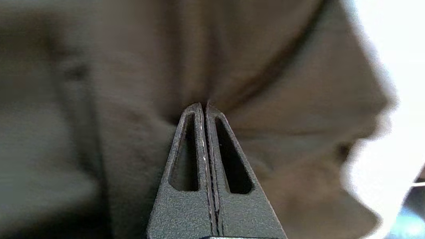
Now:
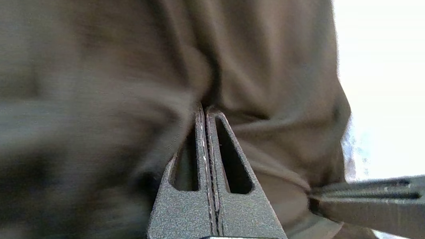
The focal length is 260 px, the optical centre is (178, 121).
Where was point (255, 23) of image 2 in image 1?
out of view
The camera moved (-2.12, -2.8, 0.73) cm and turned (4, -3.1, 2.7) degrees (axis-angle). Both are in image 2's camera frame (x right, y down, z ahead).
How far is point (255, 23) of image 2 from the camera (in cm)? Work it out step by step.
Same point in image 1: out of view, so can't triangulate
Depth by eye ≈ 14.5 cm
